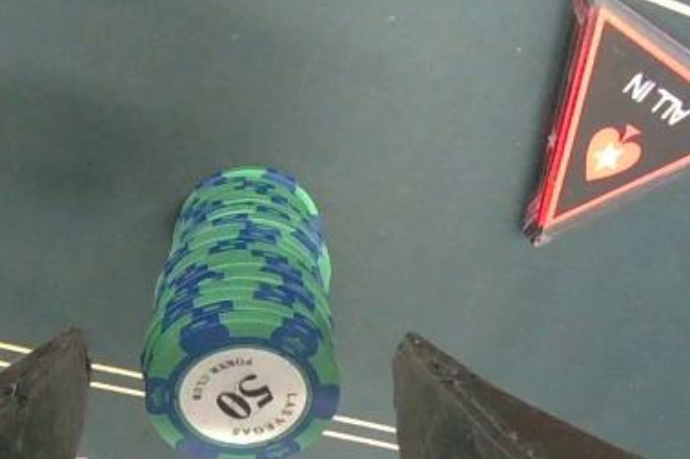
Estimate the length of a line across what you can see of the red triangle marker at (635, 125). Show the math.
Real size ~ 5.3 cm
Endpoints: (564, 228), (687, 50)
Size in pixels = sqrt((687 - 564)**2 + (228 - 50)**2) = 216 px
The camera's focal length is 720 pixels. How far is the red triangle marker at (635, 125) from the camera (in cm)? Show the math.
Distance = focal length * real size / size in pixels = 720 * 5.3 / 216 = 17.7 cm
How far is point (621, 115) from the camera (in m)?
0.181
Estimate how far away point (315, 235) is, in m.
0.178
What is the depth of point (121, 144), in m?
0.188
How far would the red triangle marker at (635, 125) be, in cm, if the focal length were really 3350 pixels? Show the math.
Distance = focal length * real size / size in pixels = 3350 * 5.3 / 216 = 82.2 cm
